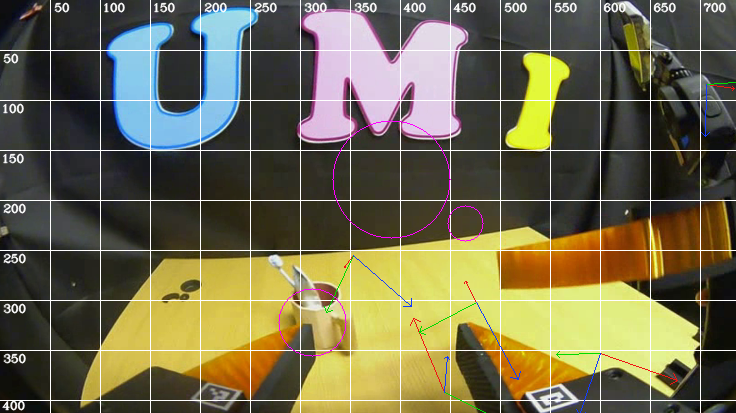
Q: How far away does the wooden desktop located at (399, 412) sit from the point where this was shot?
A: 28.1 centimeters
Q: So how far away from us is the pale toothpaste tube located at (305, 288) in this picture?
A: 36.1 centimeters
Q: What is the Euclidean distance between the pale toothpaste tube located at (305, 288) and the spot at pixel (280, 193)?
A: 31.9 centimeters
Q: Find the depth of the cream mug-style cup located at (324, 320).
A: 37.5 centimeters
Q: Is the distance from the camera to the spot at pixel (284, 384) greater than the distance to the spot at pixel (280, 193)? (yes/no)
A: no
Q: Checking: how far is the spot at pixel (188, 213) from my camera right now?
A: 58.6 centimeters
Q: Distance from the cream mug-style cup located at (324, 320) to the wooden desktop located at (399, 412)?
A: 17.9 centimeters
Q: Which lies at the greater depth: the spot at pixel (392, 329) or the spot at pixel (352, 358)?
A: the spot at pixel (392, 329)
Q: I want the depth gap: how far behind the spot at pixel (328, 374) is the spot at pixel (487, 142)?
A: 31.8 centimeters
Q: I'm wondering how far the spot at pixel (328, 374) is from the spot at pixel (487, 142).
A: 66.0 centimeters
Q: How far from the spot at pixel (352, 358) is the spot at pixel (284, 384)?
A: 33.6 centimeters
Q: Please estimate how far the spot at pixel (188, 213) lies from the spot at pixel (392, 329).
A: 52.2 centimeters
